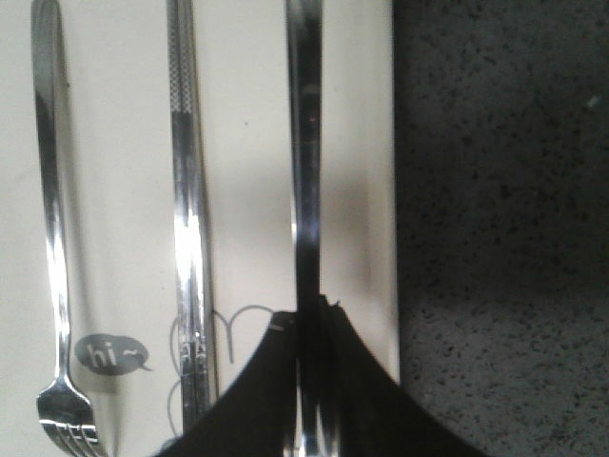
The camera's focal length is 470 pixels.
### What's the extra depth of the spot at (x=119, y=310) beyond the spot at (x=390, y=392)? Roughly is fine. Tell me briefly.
Depth difference is 11 cm.

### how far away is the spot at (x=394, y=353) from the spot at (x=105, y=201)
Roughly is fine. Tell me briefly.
roughly 12 cm

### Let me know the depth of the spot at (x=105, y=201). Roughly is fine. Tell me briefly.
Depth: 18 cm.

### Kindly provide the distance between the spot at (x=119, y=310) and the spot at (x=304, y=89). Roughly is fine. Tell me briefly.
Around 13 cm, point to point.

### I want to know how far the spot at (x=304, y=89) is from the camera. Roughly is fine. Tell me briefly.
Depth: 10 cm.

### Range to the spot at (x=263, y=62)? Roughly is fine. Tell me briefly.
Approximately 16 cm.

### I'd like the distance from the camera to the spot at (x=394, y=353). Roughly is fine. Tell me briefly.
It's roughly 17 cm from the lens.

